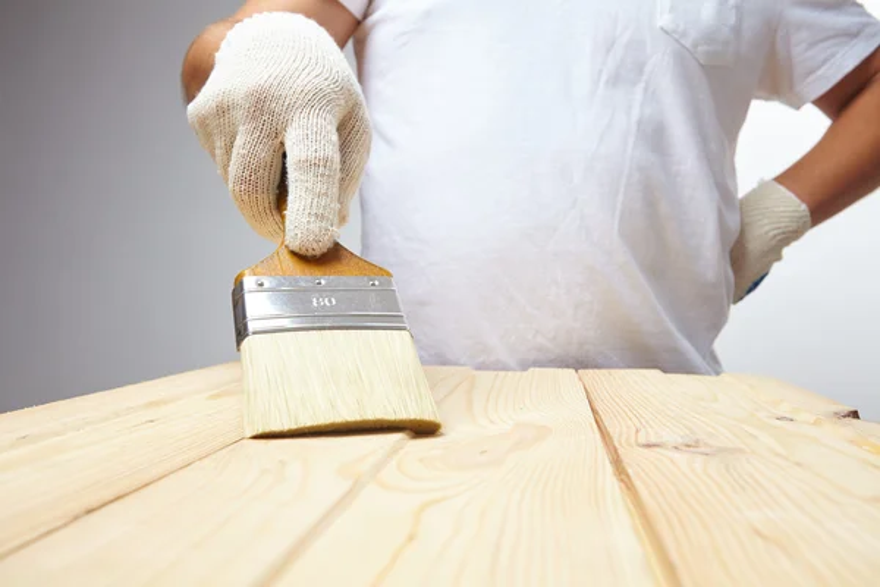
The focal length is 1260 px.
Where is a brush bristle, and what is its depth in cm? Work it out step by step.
Position in the image: (335, 383)
Opposite edges: (244, 380), (430, 389)
Span in pixels = √((430 - 244)² + (389 - 380)²) = 186 px
Physical span ≈ 9.3 cm
Depth = focal length × physical span / span in pixels = 1260 × 9.3 / 186 = 63.0 cm
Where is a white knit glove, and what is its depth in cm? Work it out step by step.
Position in the image: (289, 121)
Opposite edges: (260, 15), (313, 253)
Span in pixels = √((313 - 260)² + (253 - 15)²) = 244 px
Physical span ≈ 13.8 cm
Depth = focal length × physical span / span in pixels = 1260 × 13.8 / 244 = 71.3 cm
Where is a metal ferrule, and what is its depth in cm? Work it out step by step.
Position in the image: (314, 305)
Opposite edges: (232, 305), (399, 303)
Span in pixels = √((399 - 232)² + (305 - 303)²) = 167 px
Physical span ≈ 8.9 cm
Depth = focal length × physical span / span in pixels = 1260 × 8.9 / 167 = 67.1 cm
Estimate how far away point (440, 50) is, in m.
0.915
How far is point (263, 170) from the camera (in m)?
0.725
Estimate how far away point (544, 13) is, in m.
0.900
